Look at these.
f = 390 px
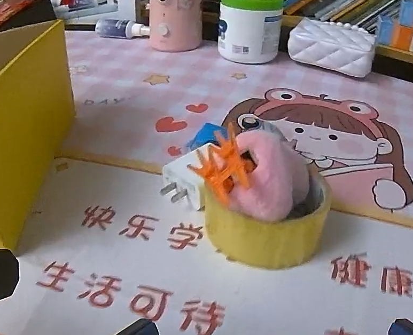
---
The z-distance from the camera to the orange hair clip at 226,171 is 24.1 cm.
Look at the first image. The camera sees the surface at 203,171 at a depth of 24.9 cm.
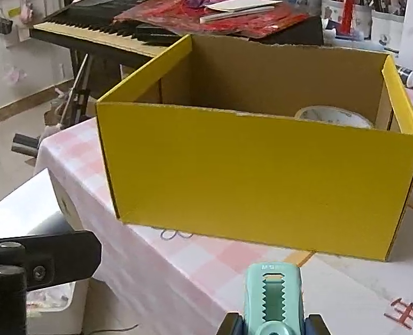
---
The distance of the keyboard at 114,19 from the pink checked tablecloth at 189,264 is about 89.5 cm.
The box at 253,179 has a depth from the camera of 29.3 cm.
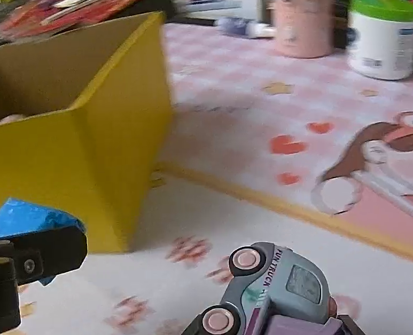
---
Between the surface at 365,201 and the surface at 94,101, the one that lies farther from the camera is the surface at 365,201.
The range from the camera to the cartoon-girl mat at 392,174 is 32.3 cm.
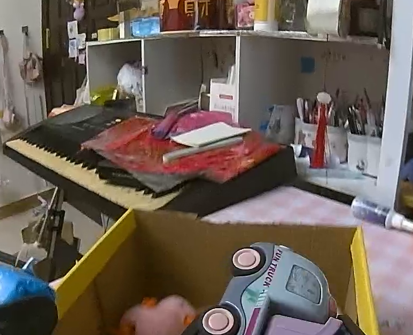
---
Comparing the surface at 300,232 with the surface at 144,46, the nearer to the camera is the surface at 300,232.
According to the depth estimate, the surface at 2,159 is 238.4 cm from the camera.
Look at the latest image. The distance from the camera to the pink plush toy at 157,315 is 35.2 cm.
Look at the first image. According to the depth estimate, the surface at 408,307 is 23.8 cm from the camera.
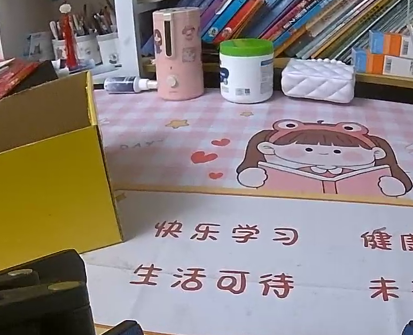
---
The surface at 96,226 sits 35.5 cm from the camera.
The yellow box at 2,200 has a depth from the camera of 31.1 cm.
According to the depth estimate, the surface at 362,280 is 30.0 cm from the camera.
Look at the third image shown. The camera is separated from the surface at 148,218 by 31.3 cm.
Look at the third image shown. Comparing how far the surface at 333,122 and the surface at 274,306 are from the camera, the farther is the surface at 333,122.
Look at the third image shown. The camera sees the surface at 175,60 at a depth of 59.3 cm.
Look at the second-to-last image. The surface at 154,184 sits 67.7 cm from the camera.
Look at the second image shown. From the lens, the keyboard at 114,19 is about 102.4 cm away.
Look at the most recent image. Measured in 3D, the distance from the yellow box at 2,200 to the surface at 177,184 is 20.4 cm.
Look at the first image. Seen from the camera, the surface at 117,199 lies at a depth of 33.1 cm.
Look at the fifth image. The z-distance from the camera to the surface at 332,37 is 74.3 cm.
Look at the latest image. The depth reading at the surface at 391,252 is 32.7 cm.
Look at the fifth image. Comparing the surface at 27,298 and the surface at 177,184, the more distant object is the surface at 177,184.
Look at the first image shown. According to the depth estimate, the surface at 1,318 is 23.5 cm from the camera.
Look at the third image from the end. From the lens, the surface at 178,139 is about 40.5 cm away.
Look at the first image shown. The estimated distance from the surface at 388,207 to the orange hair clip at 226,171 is 16.9 cm.
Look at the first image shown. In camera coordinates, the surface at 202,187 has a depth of 30.7 cm.
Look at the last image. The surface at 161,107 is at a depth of 69.0 cm.
